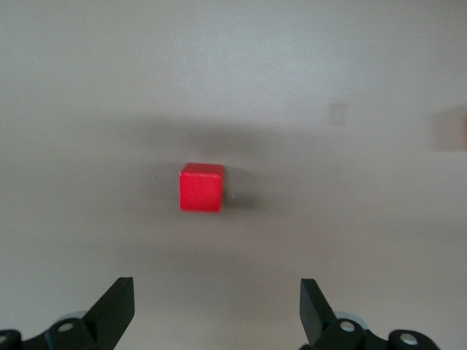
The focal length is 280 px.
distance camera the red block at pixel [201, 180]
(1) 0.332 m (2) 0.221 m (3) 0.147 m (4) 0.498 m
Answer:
1
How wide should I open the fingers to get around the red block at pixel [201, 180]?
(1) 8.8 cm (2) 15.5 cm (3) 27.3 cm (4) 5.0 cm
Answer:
4
